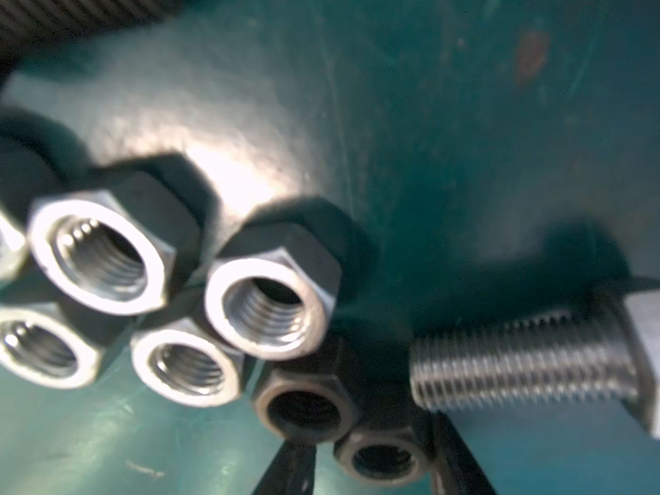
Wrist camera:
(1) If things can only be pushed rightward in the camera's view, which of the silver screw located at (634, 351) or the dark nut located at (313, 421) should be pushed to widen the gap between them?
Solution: the silver screw
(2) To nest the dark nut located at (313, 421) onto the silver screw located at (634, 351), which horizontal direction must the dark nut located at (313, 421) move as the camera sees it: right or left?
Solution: right
